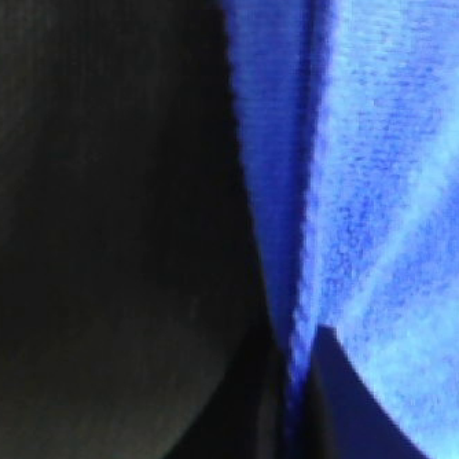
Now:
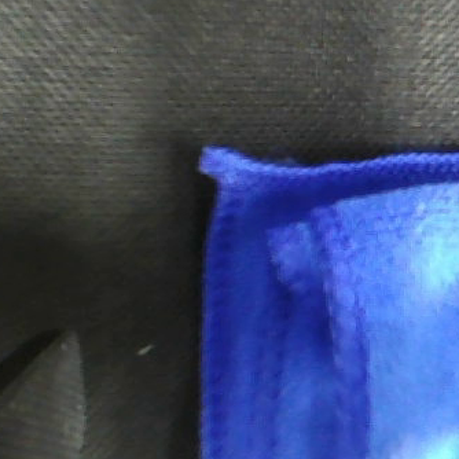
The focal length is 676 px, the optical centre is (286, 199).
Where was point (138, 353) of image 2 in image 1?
out of view
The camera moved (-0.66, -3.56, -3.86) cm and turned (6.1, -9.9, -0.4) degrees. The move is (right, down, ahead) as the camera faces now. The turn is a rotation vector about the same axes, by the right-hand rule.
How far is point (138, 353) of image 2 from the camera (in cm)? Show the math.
Same point in image 1: out of view, so can't triangulate
Depth: about 14.2 cm
